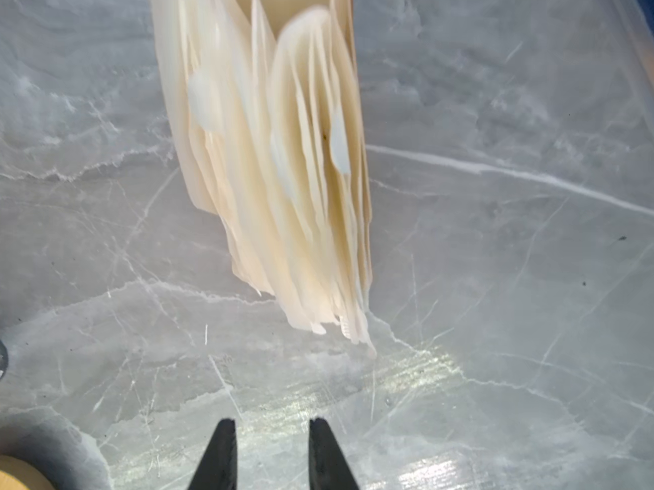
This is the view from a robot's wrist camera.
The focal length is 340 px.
From the camera's point of view, is the spot at pixel (200,88) or the spot at pixel (437,298) farther away?
Answer:
The spot at pixel (437,298), by depth.
Which of the spot at pixel (323,214) and the spot at pixel (28,293) is the camera farther from?
Answer:
Looks like the spot at pixel (28,293).
Let me check the distance from the spot at pixel (28,293) to the spot at pixel (200,88).
Answer:
About 20.9 centimetres.
So how far away from us is the spot at pixel (39,171) in this picture?
Answer:
It's 20.7 centimetres away.
